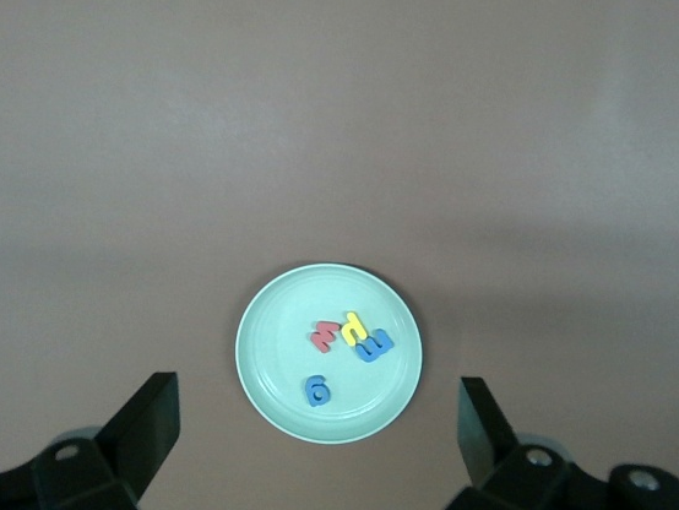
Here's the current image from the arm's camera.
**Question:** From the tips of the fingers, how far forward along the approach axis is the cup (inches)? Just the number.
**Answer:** no cup visible

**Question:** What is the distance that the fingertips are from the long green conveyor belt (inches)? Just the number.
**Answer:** no long green conveyor belt in view

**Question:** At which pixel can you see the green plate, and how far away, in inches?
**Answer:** (272,388), 20.9 inches

